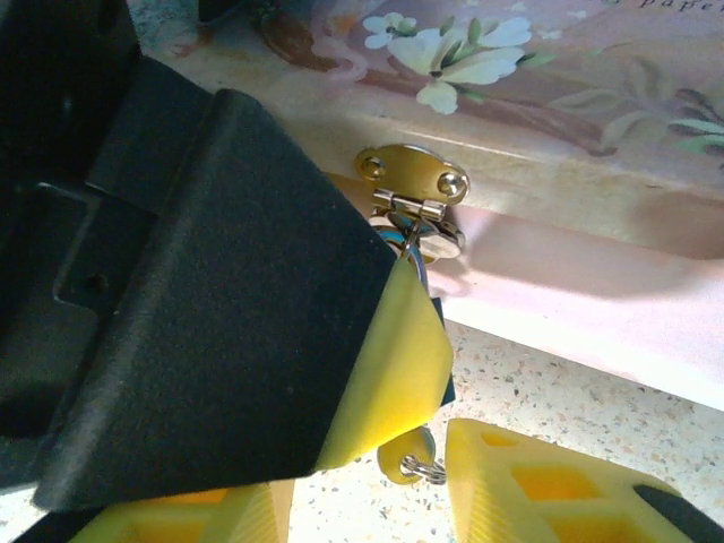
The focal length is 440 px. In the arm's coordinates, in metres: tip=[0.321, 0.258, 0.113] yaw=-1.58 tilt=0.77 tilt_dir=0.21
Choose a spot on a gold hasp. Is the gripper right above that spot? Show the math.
Gold hasp: at (413, 182)
Going straight down, the gripper lands at: (370, 440)
Offset right in the image ≈ 0.014 m
Offset up in the image ≈ 0.049 m
Image right, in the arm's axes = (cos(yaw), sin(yaw)) = (cos(-1.58), sin(-1.58)) = (-0.009, -1.000)
Image up, in the arm's axes = (-sin(yaw), cos(yaw)) = (1.000, -0.009)
Move = offset right · image right + offset up · image up = 0.014 · (-0.009, -1.000) + 0.049 · (1.000, -0.009) = (0.049, -0.014) m
New position = tip + move = (0.321, 0.258) + (0.049, -0.014) = (0.370, 0.244) m
Distance to move = √(0.049² + (-0.014)²) = 0.051 m
Lined up (within 0.02 m)? 0.051 ≥ 0.02, so no
